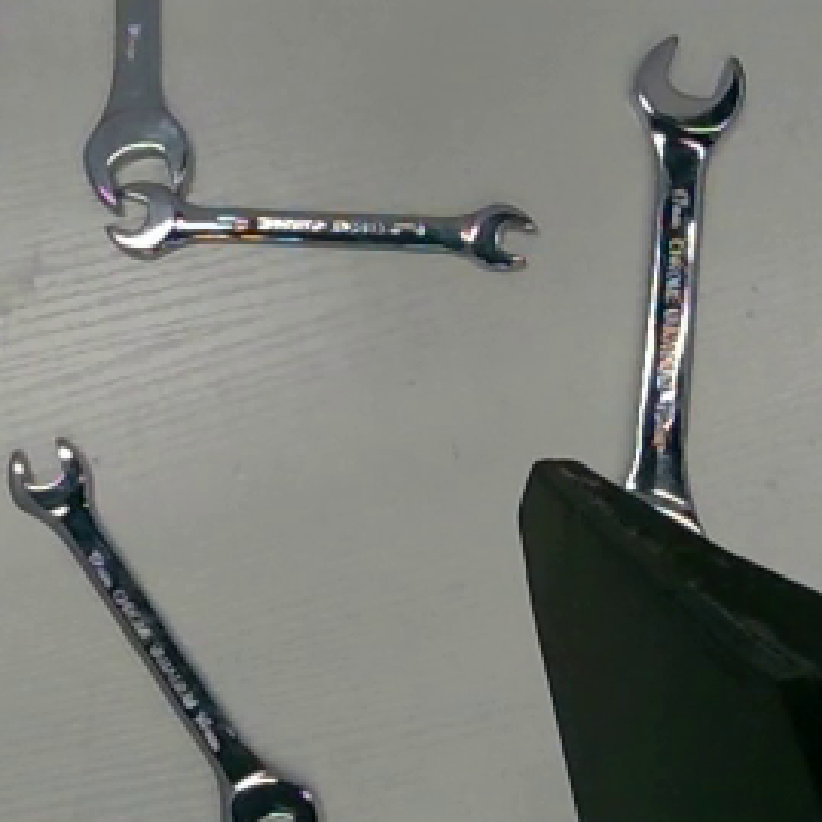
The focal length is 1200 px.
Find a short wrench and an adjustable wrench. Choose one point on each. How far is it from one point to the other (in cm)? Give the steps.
Short wrench: at (261, 799), depth ≈ 35.4 cm
Adjustable wrench: at (172, 221), depth ≈ 38.8 cm
Difference in the image plane ≈ 17.7 cm
Depth difference = 38.8 − 35.4 = 3.4 cm
Straight-line distance = √(difference in the image plane² + depth difference²) = √(17.7² + 3.4²) = 18.0 cm
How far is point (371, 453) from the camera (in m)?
0.370
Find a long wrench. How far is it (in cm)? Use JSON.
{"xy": [139, 126], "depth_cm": 39.4}
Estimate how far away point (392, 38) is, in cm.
39.3
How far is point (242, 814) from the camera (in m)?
0.353
